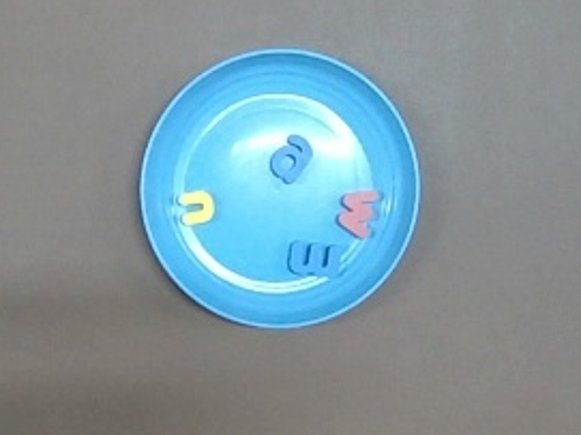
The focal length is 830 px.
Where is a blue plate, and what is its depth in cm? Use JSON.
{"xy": [284, 185], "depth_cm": 60.4}
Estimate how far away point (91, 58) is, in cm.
60.6
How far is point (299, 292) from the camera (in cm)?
60.6
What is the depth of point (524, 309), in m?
0.615
